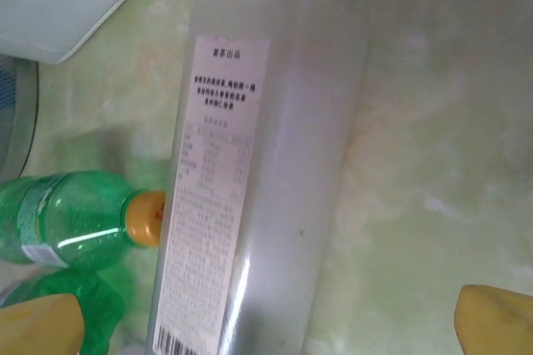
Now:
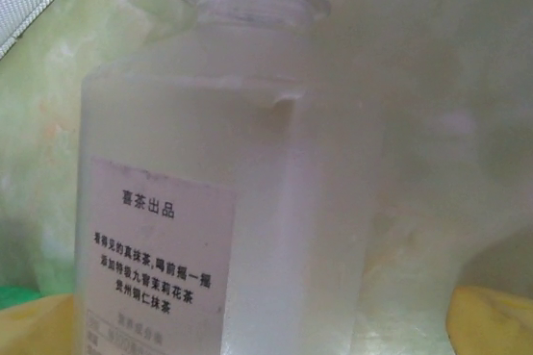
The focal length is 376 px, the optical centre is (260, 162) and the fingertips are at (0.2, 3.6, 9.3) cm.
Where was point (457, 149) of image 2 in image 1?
[414, 57]
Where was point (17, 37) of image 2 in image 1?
out of view
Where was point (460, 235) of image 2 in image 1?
[412, 112]
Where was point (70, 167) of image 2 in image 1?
[158, 89]
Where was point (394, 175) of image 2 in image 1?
[374, 77]
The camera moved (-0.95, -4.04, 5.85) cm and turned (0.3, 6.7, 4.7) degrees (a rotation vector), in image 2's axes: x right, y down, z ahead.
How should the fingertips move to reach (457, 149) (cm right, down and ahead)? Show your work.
In image 1: (414, 57)
Lens distortion: small
Corrected for the turn = (414, 57) rotated by (-0.3, -6.7, -4.7) degrees = (356, 53)
Shift in x = 356 − 457 = -101 px
Pixels from centre = 356 − 260 = 96 px
Depth = (focal length × move right − pixels from centre × move ahead) ÷ shift = (376 × (-0.95) − 96 × 5.85) ÷ (-101) = (-357.2 − 561.6) ÷ (-101) = -918.8 ÷ (-101) = 9.1 cm
Right of the camera = (x − centre x) × depth ÷ focal length = (457 − 260) × 9.1 ÷ 376 = 4.8 cm
Down from the camera = (y − centre y) × depth ÷ focal length = (149 − 162) × 9.1 ÷ 376 = -0.3 cm
From the fingertips = (right, down, depth) − fingertips = (4.8, -0.3, 9.1) − (0.2, 3.6, 9.3) = (4.6, -3.9, -0.2) cm
Between the fingers? no
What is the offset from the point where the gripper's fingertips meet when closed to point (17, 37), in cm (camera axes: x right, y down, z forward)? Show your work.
In image 1: out of view, so can't triangulate
Depth by eye ≈ 17.2 cm
Right of the camera ≈ -11.3 cm
Down from the camera ≈ -5.8 cm
From the fingertips = (right, down, depth) − fingertips = (-11.3, -5.8, 17.2) − (0.2, 3.6, 9.3) = (-11.5, -9.4, 7.9) cm
Between the fingers? no
